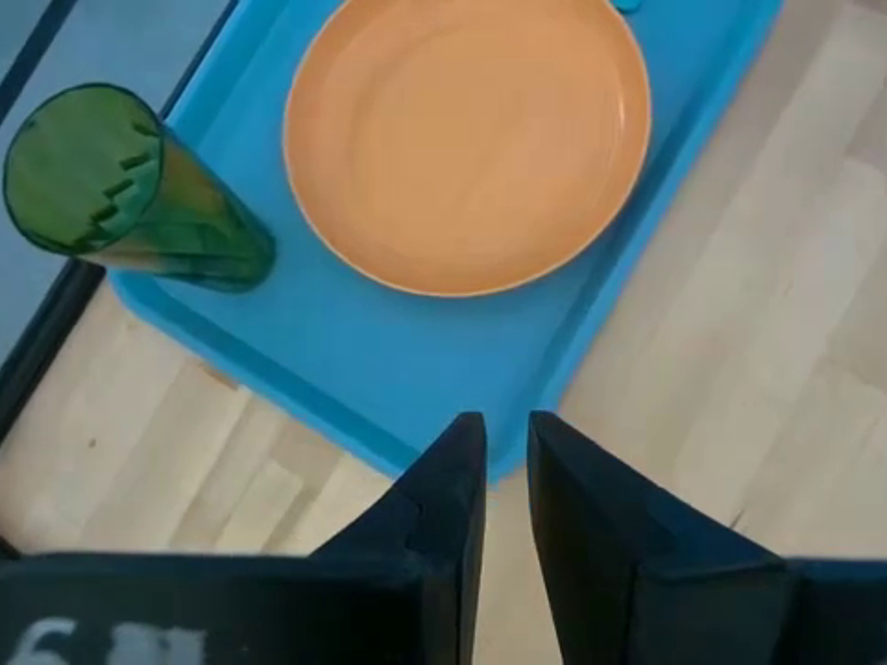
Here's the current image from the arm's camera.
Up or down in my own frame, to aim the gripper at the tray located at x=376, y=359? down
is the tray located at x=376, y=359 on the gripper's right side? No.
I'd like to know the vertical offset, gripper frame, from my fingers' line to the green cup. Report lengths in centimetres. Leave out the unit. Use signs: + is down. -1.1
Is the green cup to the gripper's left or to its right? left
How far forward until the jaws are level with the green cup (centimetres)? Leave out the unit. 26.2
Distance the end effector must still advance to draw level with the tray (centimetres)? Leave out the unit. 29.3
